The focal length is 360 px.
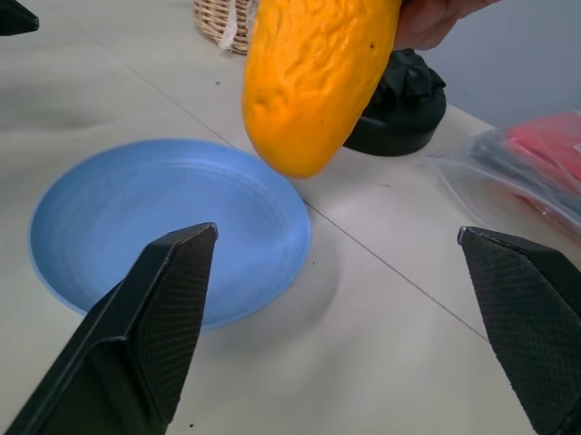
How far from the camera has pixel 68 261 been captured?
23.5 centimetres

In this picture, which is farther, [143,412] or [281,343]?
[281,343]

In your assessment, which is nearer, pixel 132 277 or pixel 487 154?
pixel 132 277

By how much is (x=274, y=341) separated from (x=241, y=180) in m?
0.15

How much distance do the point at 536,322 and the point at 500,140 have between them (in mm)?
376

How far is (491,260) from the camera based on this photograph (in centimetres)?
8.7

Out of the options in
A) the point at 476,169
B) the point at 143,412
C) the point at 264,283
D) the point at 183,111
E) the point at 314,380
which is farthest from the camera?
the point at 183,111

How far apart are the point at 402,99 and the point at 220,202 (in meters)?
0.25

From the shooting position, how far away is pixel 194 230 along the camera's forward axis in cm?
9.1

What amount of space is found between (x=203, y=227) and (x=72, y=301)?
0.491 ft

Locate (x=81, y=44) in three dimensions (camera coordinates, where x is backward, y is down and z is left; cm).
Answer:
(-48.0, -23.3, 27.7)

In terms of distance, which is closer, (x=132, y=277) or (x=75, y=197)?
(x=132, y=277)

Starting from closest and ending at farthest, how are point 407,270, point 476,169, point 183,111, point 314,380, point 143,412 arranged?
point 143,412, point 314,380, point 407,270, point 476,169, point 183,111

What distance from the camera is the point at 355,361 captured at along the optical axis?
22.7 centimetres

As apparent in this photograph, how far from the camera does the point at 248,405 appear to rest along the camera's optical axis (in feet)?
0.63

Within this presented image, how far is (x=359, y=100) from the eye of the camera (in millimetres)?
129

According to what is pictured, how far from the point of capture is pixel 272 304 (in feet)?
0.79

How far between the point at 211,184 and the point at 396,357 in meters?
0.20

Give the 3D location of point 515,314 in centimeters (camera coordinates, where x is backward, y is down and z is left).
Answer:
(-7.7, 2.1, -5.0)

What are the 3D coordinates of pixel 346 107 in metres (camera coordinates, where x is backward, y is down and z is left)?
(-0.126, -0.038, -0.021)

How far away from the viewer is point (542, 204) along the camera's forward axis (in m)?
0.33

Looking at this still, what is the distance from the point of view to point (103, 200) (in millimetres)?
280

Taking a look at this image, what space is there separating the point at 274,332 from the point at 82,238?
15.2 centimetres
